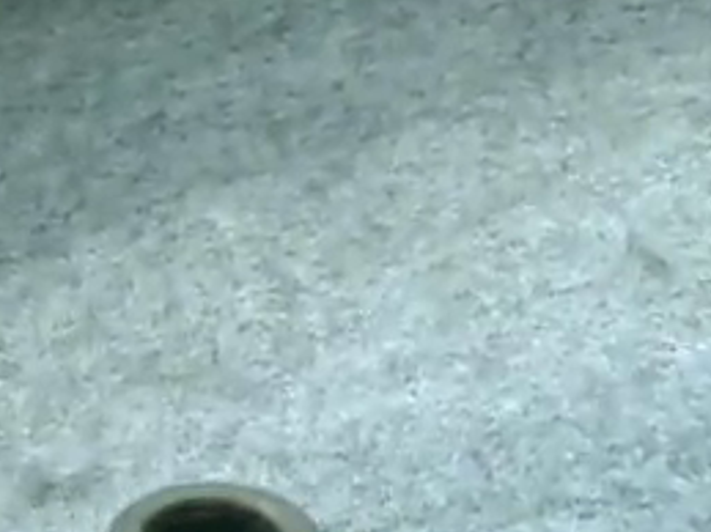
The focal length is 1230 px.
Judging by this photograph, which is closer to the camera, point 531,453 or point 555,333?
point 531,453

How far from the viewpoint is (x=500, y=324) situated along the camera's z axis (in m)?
0.252

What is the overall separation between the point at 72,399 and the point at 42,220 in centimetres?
5.7

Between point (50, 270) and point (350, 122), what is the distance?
80 millimetres

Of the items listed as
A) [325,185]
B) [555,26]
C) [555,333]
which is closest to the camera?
[555,333]

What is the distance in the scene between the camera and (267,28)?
13.14 inches

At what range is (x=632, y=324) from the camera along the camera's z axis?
0.249 m

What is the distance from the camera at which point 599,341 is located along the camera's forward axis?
24.7 centimetres

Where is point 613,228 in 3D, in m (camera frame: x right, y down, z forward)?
(0.055, -0.007, 0.269)

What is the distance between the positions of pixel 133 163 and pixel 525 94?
95 mm

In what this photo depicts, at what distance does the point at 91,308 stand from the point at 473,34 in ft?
0.404

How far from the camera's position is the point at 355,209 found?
11.07 inches

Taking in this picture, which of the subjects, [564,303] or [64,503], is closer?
[64,503]

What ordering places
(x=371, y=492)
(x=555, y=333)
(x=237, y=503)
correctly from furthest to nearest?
(x=555, y=333) > (x=371, y=492) > (x=237, y=503)

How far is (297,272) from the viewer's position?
269mm

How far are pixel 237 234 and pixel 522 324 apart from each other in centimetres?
6.8

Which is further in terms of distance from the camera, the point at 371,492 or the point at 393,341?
the point at 393,341

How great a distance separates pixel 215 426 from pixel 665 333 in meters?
0.090

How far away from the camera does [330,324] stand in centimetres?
25.6

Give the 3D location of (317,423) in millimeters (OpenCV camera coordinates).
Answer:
(-7, 30, 238)

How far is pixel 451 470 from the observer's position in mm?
228

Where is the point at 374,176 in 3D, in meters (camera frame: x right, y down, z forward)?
(0.004, -0.020, 0.288)

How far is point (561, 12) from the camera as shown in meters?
0.326
